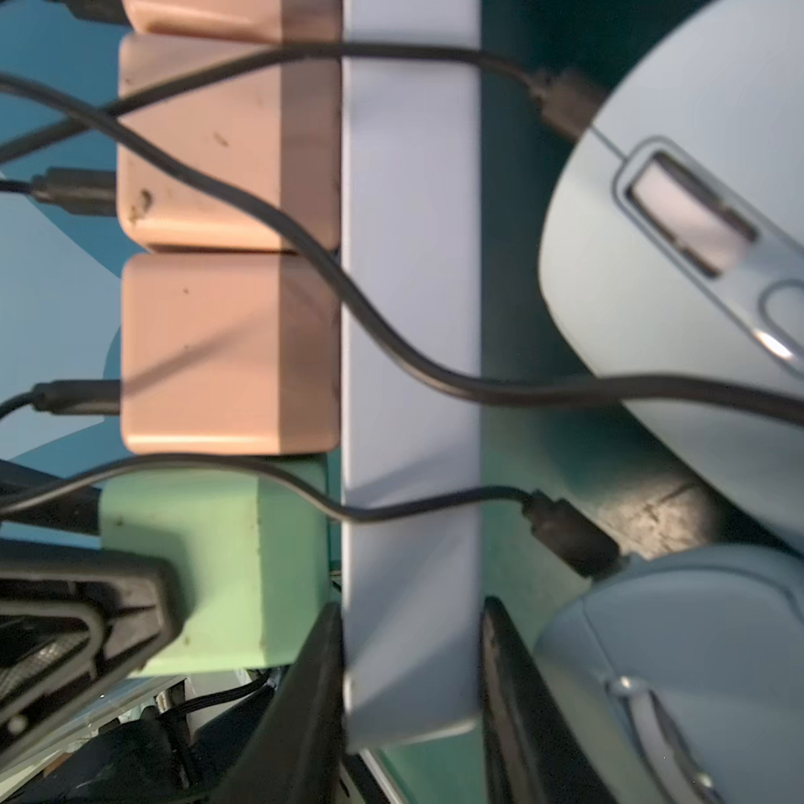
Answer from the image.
Straight-line distance, gripper fingertips to the mint-green plastic charger block at pixel column 240, row 534? [cm] Tell me briefly.
Estimated at 4.1 cm.
Would you say the white wireless mouse at pixel column 794, row 236 is left or right of the gripper? Tell me briefly.
Right, I think.
In the gripper frame, how far must I translate up or down so I'm aligned with the white wireless mouse at pixel column 794, row 236? [cm] Tell me briefly.
7.8 cm up in the wrist view.
